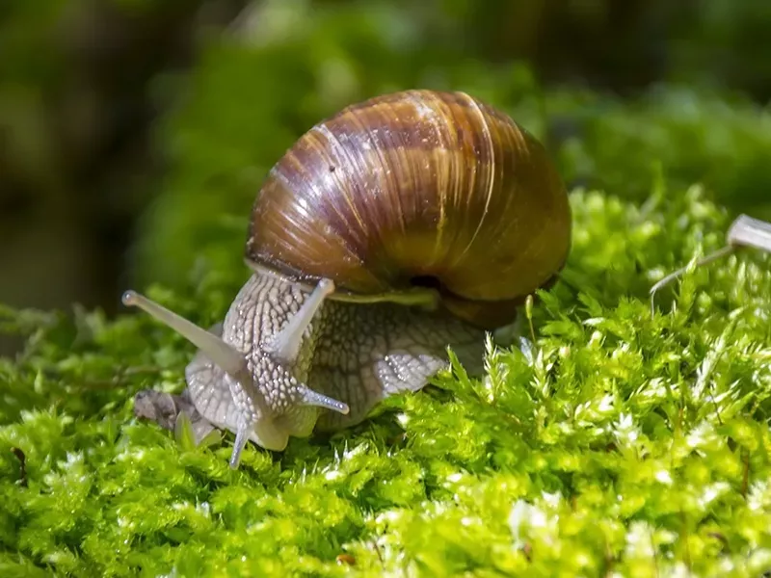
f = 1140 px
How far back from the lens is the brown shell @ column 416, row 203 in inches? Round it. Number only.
5

